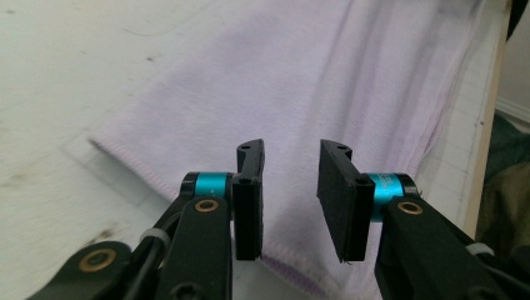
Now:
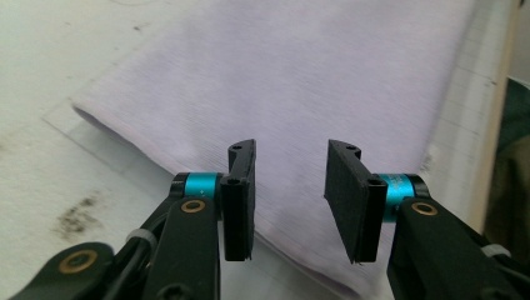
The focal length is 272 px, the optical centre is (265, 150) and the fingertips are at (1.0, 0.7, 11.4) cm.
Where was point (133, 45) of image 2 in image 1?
[146, 76]
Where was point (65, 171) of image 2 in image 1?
[84, 202]
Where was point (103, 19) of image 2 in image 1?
[117, 48]
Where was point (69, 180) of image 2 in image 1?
[88, 211]
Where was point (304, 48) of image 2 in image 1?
[293, 81]
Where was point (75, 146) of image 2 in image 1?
[93, 177]
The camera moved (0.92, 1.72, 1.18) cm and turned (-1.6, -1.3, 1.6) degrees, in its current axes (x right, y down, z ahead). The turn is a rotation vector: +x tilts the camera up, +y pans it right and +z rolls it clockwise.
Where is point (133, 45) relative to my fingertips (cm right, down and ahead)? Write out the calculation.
In image 1: (146, 76)
Lens distortion: small
Corrected for the turn = (146, 76) rotated by (1.6, 1.3, -1.6) degrees = (150, 72)
Shift in y = 72 - 45 = 27 px
Pixels from centre = 72 - 150 = -78 px
Depth = (focal length * move down - pixels from centre * move ahead) / shift = (272 * 1.72 - (-78) * 1.18) / 27 = (467.84 - (-92.04)) / 27 = 559.88 / 27 = 20.7 cm
Right of the camera = (x - centre x) * depth / focal length = (133 - 265) * 20.7 / 272 = -10.0 cm
Down from the camera = (y - centre y) * depth / focal length = (45 - 150) * 20.7 / 272 = -8.0 cm
Offset = (right, down, depth) - fingertips = (-10.0, -8.0, 20.7) - (1.0, 0.7, 11.4) = (-11.0, -8.7, 9.3) cm
Between the fingers? no
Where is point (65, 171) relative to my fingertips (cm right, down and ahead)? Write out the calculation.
In image 1: (84, 202)
Lens distortion: small
Corrected for the turn = (84, 202) rotated by (1.6, 1.3, -1.6) degrees = (95, 198)
Shift in x = 95 - 65 = 30 px
Pixels from centre = 95 - 265 = -170 px
Depth = (focal length * move right - pixels from centre * move ahead) / shift = (272 * 0.92 - (-170) * 1.18) / 30 = (250.24 - (-200.6)) / 30 = 450.84 / 30 = 15.0 cm
Right of the camera = (x - centre x) * depth / focal length = (65 - 265) * 15.0 / 272 = -11.0 cm
Down from the camera = (y - centre y) * depth / focal length = (171 - 150) * 15.0 / 272 = 1.2 cm
Offset = (right, down, depth) - fingertips = (-11.0, 1.2, 15.0) - (1.0, 0.7, 11.4) = (-12.0, 0.5, 3.6) cm
Between the fingers? no
